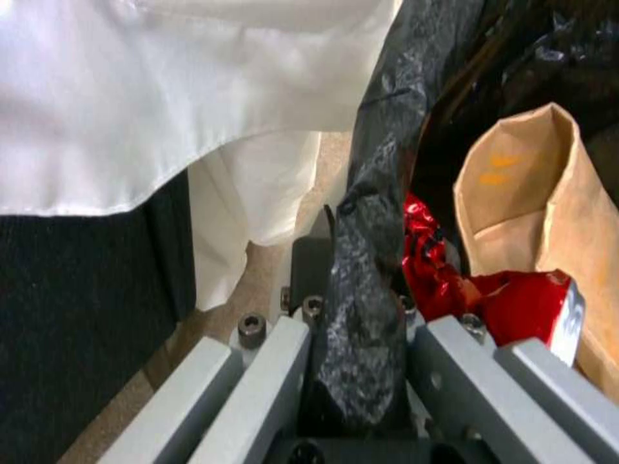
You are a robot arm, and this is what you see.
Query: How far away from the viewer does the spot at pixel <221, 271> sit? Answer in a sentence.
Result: Along the camera's viewing axis, the spot at pixel <221, 271> is 36.1 centimetres out.
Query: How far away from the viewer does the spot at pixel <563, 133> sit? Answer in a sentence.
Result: Along the camera's viewing axis, the spot at pixel <563, 133> is 16.1 centimetres out.
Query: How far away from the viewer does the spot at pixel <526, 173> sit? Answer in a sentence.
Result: Along the camera's viewing axis, the spot at pixel <526, 173> is 17.8 centimetres out.
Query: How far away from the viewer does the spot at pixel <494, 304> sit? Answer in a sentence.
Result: Along the camera's viewing axis, the spot at pixel <494, 304> is 11.7 centimetres out.
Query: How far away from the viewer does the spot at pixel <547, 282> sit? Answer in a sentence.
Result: Along the camera's viewing axis, the spot at pixel <547, 282> is 11.0 centimetres out.
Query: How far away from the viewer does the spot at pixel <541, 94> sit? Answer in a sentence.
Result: Along the camera's viewing axis, the spot at pixel <541, 94> is 17.0 centimetres out.
